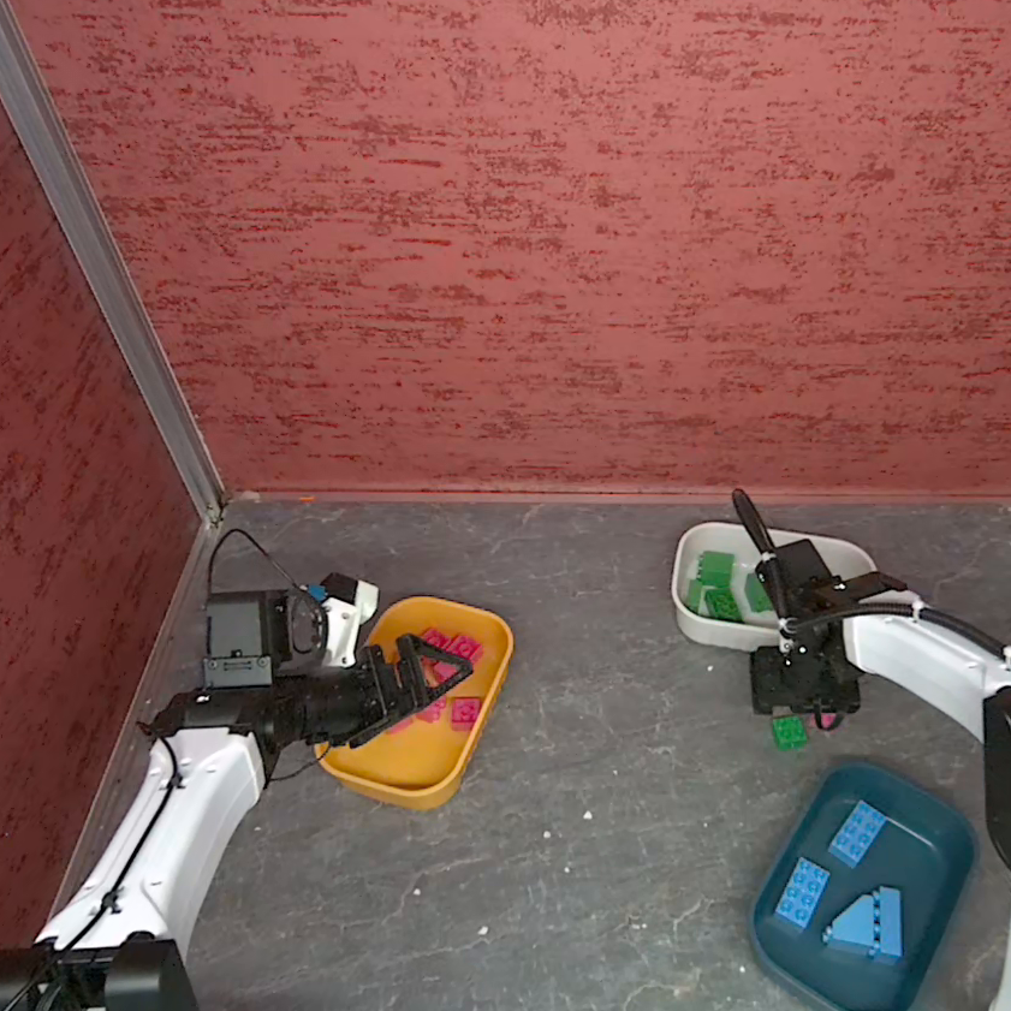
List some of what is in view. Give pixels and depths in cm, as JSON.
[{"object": "green long brick", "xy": [709, 599], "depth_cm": 111.8}, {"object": "teal plastic bin", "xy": [926, 846], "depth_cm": 91.5}]
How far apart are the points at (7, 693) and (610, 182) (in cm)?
79.4
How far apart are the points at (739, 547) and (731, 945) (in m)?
0.52
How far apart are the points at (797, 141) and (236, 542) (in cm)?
86.1
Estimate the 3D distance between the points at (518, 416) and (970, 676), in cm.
73.6
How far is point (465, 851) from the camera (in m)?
0.91
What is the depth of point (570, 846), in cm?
91.5
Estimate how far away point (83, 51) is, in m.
0.84
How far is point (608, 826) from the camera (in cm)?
93.2
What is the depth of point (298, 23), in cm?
80.7
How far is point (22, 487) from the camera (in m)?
0.86
